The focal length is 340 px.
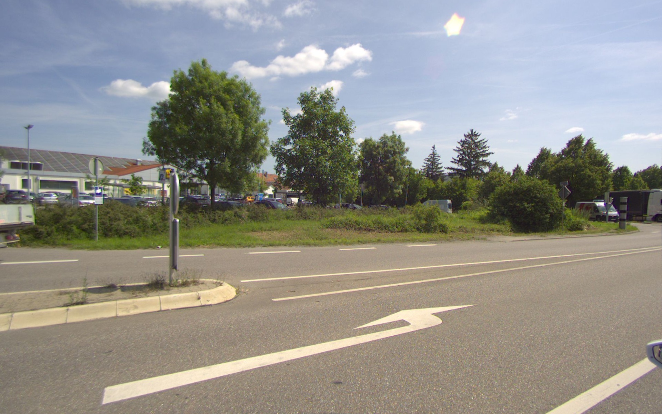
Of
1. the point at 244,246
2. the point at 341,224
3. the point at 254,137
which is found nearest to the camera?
the point at 244,246

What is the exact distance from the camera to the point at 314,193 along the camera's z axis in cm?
2479

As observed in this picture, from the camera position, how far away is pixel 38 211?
854 cm

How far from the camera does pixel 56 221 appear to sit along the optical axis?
39.1 ft

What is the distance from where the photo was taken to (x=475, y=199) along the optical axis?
4036 cm

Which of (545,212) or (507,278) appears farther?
(545,212)

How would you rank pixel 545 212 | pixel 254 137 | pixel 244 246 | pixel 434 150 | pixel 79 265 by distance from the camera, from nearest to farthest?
pixel 79 265, pixel 244 246, pixel 254 137, pixel 545 212, pixel 434 150

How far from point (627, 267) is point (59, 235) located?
1712cm

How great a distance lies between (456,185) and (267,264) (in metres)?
51.9

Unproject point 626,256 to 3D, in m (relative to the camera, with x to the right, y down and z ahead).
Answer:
(9.32, 1.44, 10.80)

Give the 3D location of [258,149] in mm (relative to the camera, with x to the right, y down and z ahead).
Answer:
(-3863, -2936, 17436)

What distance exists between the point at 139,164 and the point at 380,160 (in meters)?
54.6

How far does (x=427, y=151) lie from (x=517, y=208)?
52764mm

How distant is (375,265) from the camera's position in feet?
27.5

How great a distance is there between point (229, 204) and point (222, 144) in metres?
2.96

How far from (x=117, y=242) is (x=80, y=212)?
2.78 metres

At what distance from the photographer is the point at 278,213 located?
20019 mm

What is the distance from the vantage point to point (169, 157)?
17.5 meters

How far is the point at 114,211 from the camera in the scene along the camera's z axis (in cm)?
1299

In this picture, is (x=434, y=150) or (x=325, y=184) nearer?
(x=325, y=184)

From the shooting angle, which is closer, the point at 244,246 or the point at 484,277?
the point at 484,277

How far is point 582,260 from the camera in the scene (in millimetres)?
9712

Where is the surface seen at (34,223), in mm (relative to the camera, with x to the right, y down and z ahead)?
(-7409, 321, 8409)
